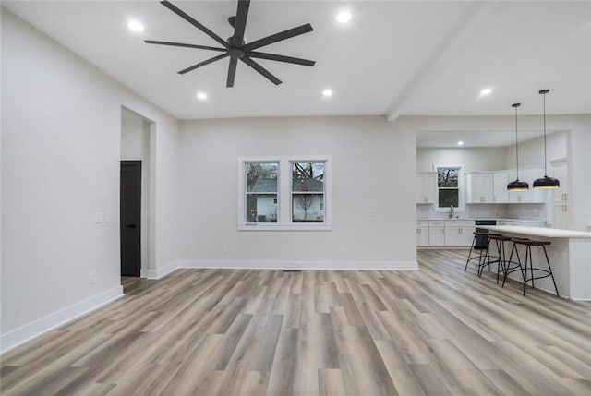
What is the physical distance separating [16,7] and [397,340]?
15.2ft

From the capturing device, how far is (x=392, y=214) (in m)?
5.39

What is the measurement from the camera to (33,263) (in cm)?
263

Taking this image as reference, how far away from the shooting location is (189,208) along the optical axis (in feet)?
18.2

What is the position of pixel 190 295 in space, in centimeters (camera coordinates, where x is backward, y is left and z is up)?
(-380, 147, -138)

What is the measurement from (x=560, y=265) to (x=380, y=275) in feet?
8.19

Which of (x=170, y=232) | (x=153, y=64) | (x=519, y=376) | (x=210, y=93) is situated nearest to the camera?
(x=519, y=376)

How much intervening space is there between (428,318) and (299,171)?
3.55 meters

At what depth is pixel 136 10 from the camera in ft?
8.18

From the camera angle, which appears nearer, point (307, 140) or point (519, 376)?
point (519, 376)

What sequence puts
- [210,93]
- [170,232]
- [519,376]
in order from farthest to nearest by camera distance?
[170,232], [210,93], [519,376]

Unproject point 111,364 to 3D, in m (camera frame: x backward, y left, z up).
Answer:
(-2.16, 1.47, -1.33)

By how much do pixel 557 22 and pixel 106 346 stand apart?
5254mm

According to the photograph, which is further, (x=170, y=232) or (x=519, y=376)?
(x=170, y=232)

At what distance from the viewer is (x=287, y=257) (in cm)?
545

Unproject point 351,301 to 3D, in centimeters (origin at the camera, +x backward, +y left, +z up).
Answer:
(-357, -74, -136)

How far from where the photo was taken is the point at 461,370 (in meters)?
2.06

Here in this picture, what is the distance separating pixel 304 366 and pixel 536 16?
378 centimetres

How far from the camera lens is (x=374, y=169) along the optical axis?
5.44 meters

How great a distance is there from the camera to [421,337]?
2586 millimetres

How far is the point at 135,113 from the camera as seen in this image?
4285 millimetres

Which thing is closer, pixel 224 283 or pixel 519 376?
pixel 519 376

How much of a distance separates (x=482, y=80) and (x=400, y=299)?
10.8 feet
